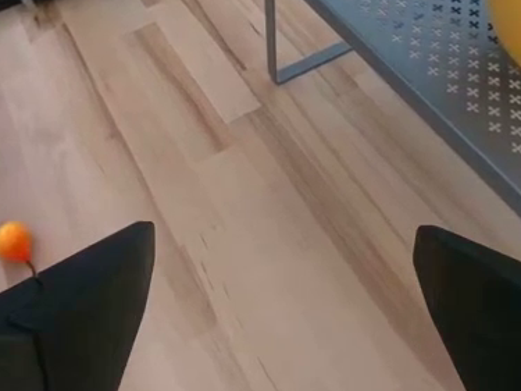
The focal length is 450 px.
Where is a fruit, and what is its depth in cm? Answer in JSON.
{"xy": [11, 237], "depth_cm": 36.5}
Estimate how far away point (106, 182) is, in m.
0.418
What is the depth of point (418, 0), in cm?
29.5
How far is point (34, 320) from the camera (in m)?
0.059
